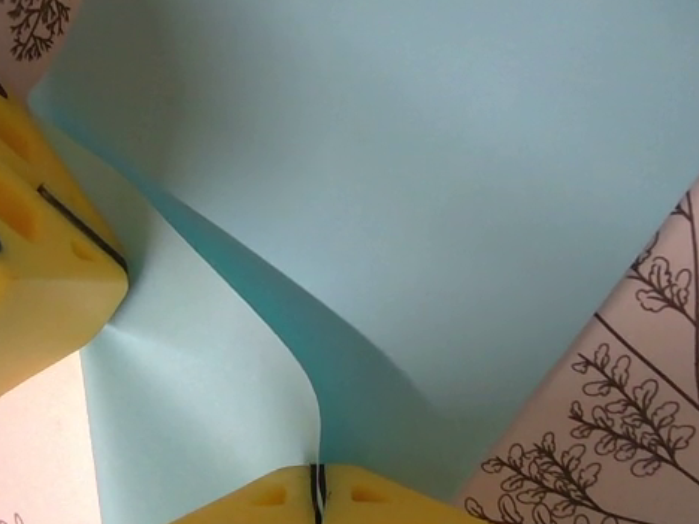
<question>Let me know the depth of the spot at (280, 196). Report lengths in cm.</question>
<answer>9.5 cm</answer>
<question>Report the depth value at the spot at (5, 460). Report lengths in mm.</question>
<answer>108 mm</answer>
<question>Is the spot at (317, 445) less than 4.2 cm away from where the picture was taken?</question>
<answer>no</answer>
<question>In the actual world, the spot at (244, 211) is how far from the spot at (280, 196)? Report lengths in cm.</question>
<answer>0.7 cm</answer>
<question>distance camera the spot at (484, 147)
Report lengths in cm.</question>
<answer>8.8 cm</answer>
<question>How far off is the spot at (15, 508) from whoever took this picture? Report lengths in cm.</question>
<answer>10.9 cm</answer>
